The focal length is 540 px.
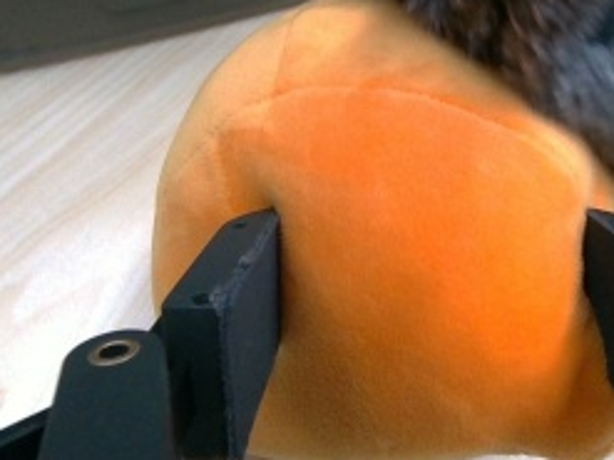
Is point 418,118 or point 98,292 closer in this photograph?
point 418,118

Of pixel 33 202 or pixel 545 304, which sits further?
pixel 33 202

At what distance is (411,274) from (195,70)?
0.677ft

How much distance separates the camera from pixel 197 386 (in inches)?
2.77

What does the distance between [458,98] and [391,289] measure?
31 millimetres

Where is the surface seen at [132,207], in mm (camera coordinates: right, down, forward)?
(-64, -9, 212)

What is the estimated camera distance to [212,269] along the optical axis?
0.075m

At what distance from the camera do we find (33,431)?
6.6cm

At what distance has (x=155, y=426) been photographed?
56 millimetres

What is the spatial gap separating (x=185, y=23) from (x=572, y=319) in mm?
244

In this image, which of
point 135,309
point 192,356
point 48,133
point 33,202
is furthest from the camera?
point 48,133

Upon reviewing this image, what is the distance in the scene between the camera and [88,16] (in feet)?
0.806

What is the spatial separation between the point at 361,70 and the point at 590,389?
63 millimetres

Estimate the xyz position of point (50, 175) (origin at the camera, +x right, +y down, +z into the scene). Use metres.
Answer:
(-0.097, -0.021, 0.220)

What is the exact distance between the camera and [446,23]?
3.68 inches

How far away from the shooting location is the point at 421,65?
0.266ft

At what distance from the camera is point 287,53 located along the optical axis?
8.9 centimetres

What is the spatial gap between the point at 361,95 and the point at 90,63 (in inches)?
8.42

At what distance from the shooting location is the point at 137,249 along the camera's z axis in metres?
0.201

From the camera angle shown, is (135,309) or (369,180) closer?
(369,180)

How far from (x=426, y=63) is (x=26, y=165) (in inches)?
7.43

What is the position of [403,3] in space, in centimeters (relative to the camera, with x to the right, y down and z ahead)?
(1.7, -4.0, 9.1)

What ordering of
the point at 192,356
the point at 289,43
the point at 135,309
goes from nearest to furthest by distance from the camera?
the point at 192,356, the point at 289,43, the point at 135,309
